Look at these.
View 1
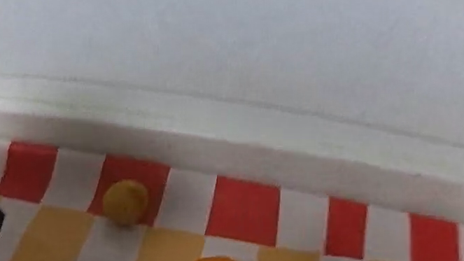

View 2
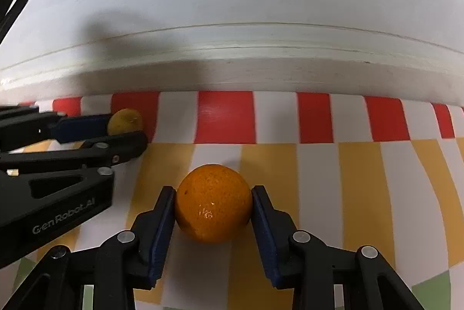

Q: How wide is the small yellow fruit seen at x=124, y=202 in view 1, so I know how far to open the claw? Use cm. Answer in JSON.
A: {"answer_cm": 2.8}
